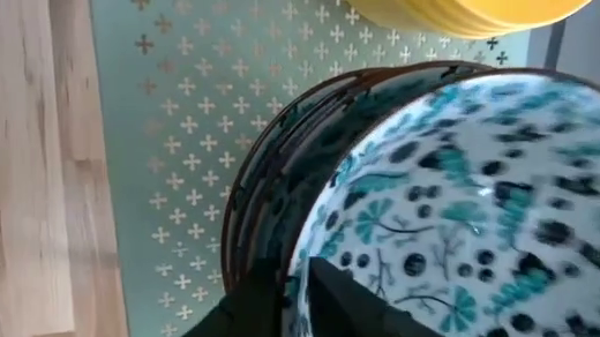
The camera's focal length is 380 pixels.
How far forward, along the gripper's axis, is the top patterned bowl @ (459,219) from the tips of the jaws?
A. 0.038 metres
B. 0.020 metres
A
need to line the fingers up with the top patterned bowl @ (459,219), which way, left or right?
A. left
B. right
B
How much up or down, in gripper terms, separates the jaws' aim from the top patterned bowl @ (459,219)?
Up 0.001 metres
